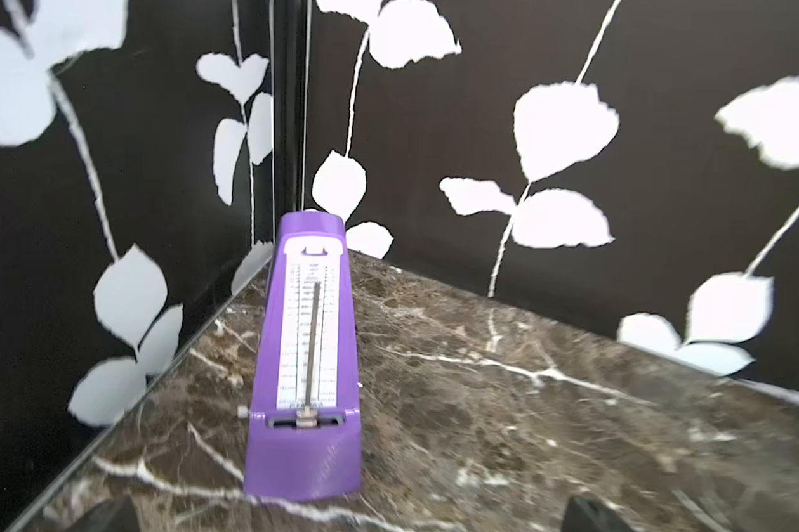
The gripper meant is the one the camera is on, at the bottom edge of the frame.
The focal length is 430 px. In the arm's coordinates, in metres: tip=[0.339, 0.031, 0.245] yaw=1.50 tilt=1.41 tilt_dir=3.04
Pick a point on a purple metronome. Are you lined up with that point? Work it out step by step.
Purple metronome: at (308, 370)
Going straight down, the gripper lands: below the image
Error right in the image: about -0.016 m
Error up in the image: about 0.150 m
Image right, in the arm's axes = (cos(yaw), sin(yaw)) = (cos(1.50), sin(1.50)) = (0.071, 0.997)
Image up, in the arm's axes = (-sin(yaw), cos(yaw)) = (-0.997, 0.071)
Move = error right * image right + error up * image up = -0.016 * (0.071, 0.997) + 0.150 * (-0.997, 0.071) = (-0.151, -0.005) m
Goal = tip + move = (0.339, 0.031) + (-0.151, -0.005) = (0.188, 0.026) m
Distance to move = sqrt((-0.151)^2 + (-0.005)^2) = 0.151 m
Lined up (within 0.02 m)? 0.151 >= 0.02, so no
